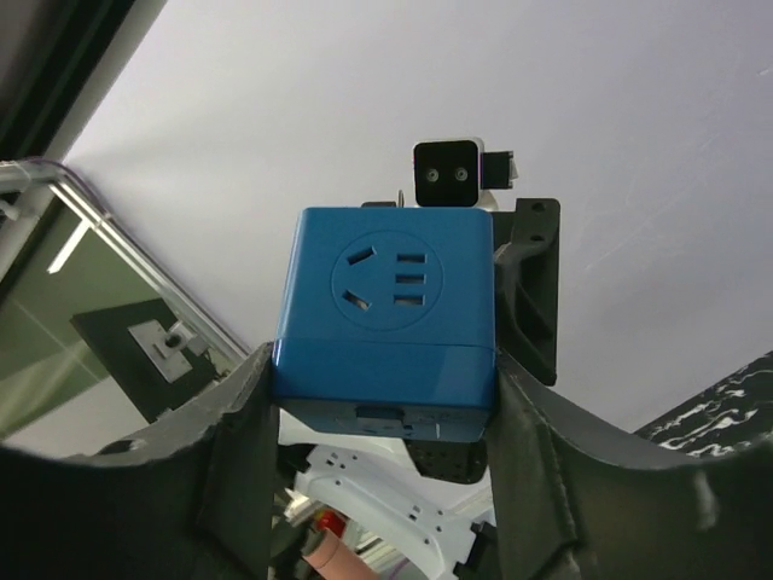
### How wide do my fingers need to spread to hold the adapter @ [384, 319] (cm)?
5.7 cm.

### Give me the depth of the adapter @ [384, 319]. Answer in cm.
12.4 cm.

